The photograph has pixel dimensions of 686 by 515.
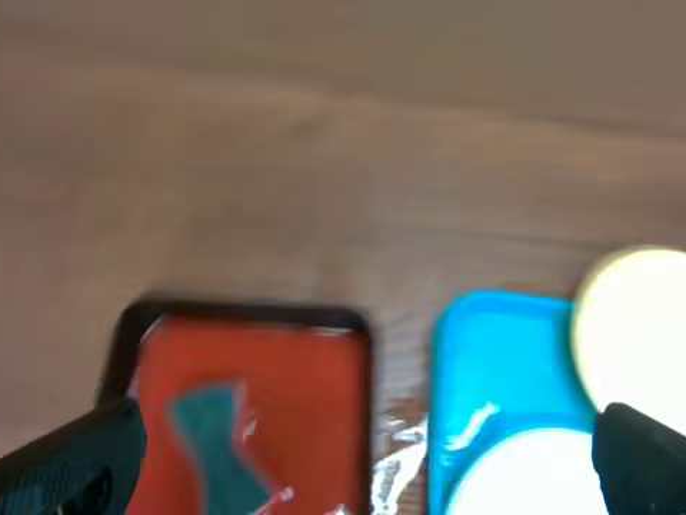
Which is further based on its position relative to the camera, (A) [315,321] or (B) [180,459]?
(A) [315,321]

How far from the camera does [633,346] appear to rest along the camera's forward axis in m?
0.386

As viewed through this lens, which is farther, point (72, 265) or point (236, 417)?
point (72, 265)

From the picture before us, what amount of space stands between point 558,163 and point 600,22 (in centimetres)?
16.1

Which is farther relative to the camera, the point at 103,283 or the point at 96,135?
the point at 96,135

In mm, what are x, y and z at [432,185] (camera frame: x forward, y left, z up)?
(460, -90, 72)

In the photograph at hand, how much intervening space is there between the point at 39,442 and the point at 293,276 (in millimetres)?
332

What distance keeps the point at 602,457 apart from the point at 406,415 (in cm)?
28.0

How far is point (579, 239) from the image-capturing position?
0.442 metres

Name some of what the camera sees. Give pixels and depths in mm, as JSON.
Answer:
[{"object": "teal scrap", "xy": [205, 421], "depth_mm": 341}]

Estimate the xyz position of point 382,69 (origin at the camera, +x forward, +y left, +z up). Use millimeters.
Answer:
(503, -43, 205)

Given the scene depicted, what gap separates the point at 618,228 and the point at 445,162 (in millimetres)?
187

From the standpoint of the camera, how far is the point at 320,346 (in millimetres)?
373

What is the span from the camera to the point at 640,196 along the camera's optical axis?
1.549 feet

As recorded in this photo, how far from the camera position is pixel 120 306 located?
15.06 inches

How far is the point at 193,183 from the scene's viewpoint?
44.2 cm

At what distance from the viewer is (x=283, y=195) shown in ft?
1.453

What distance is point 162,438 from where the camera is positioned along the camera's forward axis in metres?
0.335
